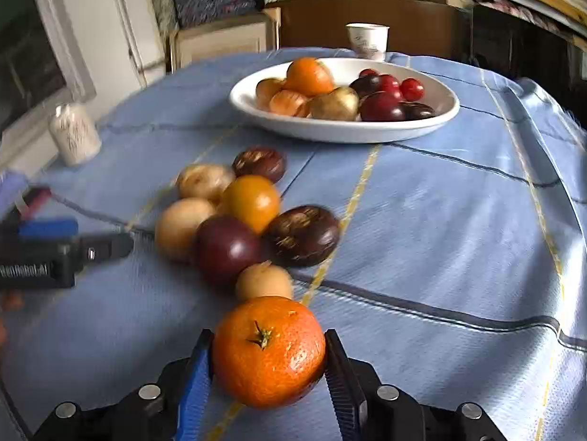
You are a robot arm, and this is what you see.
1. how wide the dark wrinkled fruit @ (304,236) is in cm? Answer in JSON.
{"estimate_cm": 4.1}
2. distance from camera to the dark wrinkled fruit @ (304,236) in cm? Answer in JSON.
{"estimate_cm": 15.8}
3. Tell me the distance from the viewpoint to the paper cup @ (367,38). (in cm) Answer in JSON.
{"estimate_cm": 37.0}
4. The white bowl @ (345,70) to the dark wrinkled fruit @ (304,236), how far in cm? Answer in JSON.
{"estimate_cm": 33.8}
